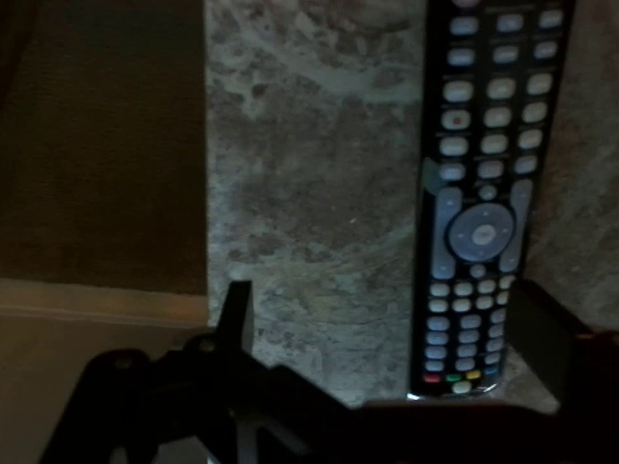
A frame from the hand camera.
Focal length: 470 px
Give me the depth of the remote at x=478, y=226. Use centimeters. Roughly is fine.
It's roughly 17 centimeters from the lens.
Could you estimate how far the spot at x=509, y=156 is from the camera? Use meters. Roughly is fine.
The spot at x=509, y=156 sits about 0.16 meters away.
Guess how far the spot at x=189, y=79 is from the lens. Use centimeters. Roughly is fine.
Roughly 73 centimeters.
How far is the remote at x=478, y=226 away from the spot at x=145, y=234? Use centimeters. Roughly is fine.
Roughly 78 centimeters.
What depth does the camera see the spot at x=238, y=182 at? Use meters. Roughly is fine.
Around 0.21 meters.
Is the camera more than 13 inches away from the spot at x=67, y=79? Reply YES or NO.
YES.
